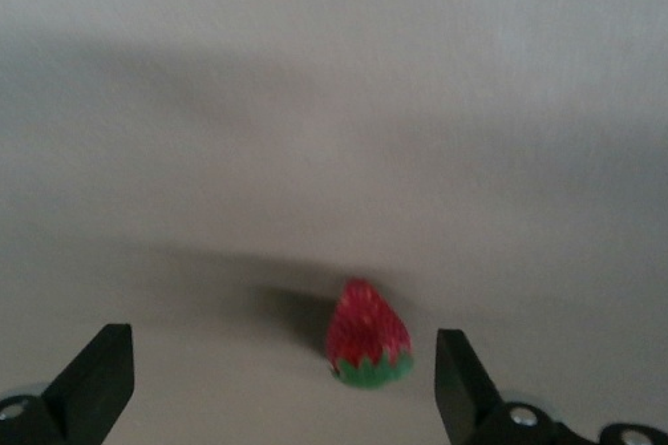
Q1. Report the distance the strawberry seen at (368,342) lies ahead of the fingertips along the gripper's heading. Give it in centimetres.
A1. 1.5 cm

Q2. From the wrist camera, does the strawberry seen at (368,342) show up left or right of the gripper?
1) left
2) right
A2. 2

